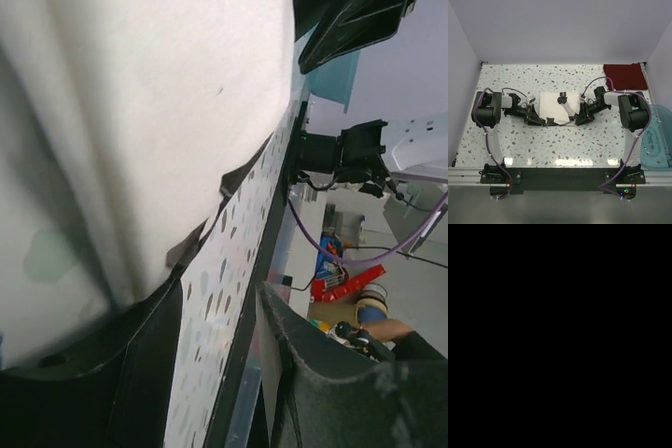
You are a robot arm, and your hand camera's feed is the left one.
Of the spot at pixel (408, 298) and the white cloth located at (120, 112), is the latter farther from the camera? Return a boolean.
false
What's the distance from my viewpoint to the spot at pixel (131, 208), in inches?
roughly 3.8 in
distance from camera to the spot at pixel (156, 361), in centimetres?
roughly 9.9 cm
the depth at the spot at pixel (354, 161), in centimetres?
roughly 55.5 cm
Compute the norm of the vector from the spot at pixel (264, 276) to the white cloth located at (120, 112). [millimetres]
roughly 461 mm
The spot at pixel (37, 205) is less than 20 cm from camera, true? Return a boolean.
true
